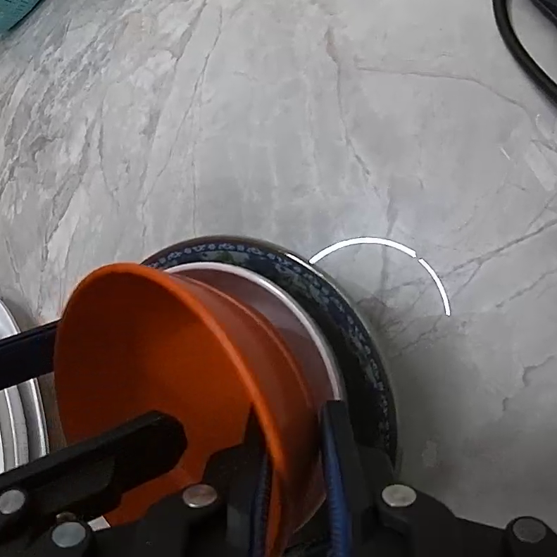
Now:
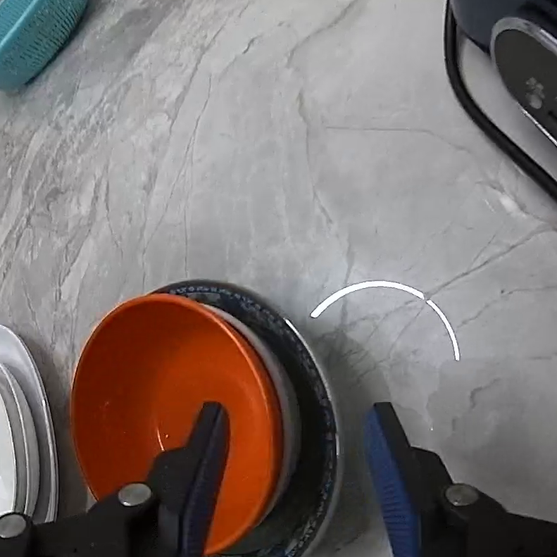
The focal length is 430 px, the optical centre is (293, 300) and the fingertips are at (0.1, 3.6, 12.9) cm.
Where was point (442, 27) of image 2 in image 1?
out of view
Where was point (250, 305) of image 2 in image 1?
[287, 267]
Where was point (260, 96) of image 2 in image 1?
[280, 32]
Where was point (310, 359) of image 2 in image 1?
[363, 335]
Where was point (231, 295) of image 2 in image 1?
[263, 255]
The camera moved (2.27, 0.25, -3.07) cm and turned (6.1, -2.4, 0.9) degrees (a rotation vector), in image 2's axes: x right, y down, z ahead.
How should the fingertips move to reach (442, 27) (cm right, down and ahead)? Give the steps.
In image 1: out of view, so can't triangulate
Depth ≈ 22.6 cm
Right of the camera ≈ 9.7 cm
Down from the camera ≈ -17.7 cm
From the fingertips = (right, down, depth) - fingertips = (9.7, -17.7, 22.6) - (0.1, 3.6, 12.9) = (9.6, -21.3, 9.7) cm
Would closing now pinch that exact spot? no
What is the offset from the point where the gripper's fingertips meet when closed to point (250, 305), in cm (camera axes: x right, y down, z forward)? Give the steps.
In image 1: (287, 267)
Lens distortion: small
Corrected for the turn = (287, 267) rotated by (-6.1, 2.4, -0.9) degrees = (305, 313)
Parallax in x = 305 - 250 = 55 px
Pixels from centre = 305 - 293 = 12 px
Depth = (focal length * move right - pixels from centre * move ahead) / parallax = (430 * 2.27 - 12 * (-3.07)) / 55 = (976.1 - (-36.84)) / 55 = 1012.94 / 55 = 18.4 cm
Right of the camera = (x - centre x) * depth / focal length = (250 - 293) * 18.4 / 430 = -1.8 cm
Down from the camera = (y - centre y) * depth / focal length = (305 - 300) * 18.4 / 430 = 0.2 cm
From the fingertips = (right, down, depth) - fingertips = (-1.8, 0.2, 18.4) - (0.1, 3.6, 12.9) = (-1.9, -3.4, 5.5) cm
Would closing now pinch that exact spot? no
